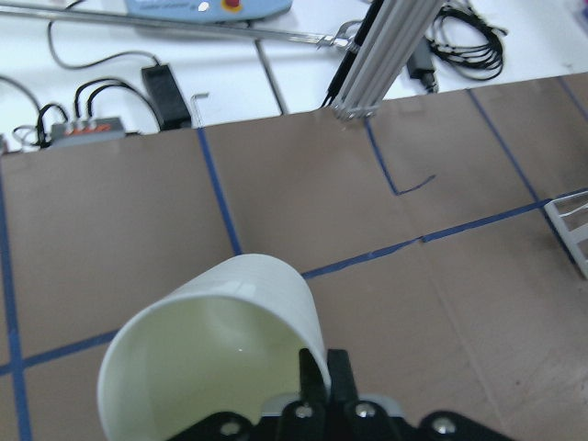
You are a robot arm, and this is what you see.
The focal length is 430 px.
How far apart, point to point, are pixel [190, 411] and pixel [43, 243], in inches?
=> around 14.8 inches
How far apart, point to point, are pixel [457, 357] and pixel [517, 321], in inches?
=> around 4.5 inches
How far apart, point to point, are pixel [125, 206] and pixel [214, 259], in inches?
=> around 4.9 inches
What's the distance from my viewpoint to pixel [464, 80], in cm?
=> around 88.5 centimetres
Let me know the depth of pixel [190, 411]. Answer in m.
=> around 0.174 metres
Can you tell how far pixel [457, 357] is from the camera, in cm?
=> around 52.9 centimetres
